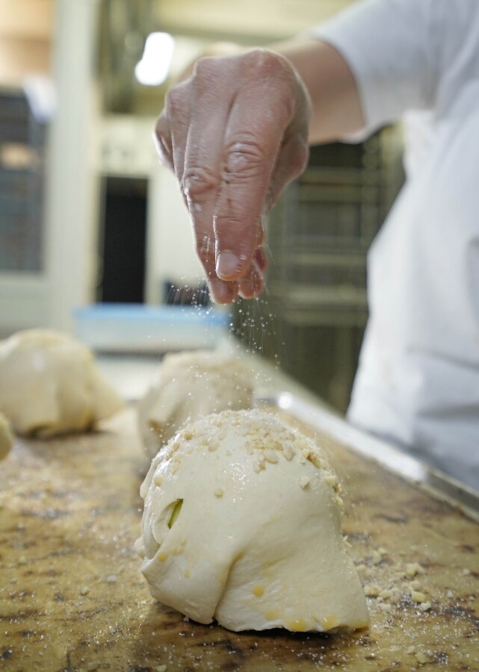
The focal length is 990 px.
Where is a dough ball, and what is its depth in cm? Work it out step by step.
Pixel: (247, 528)
Edges: (171, 440), (337, 629)
Size in pixels = √((337 − 171)² + (629 − 440)²) = 252 px
True size ≈ 10.5 cm
Depth = focal length × true size ÷ size in pixels = 990 × 10.5 ÷ 252 = 41.2 cm
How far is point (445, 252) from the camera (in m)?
0.609
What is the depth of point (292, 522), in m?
0.414
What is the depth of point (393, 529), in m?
0.493
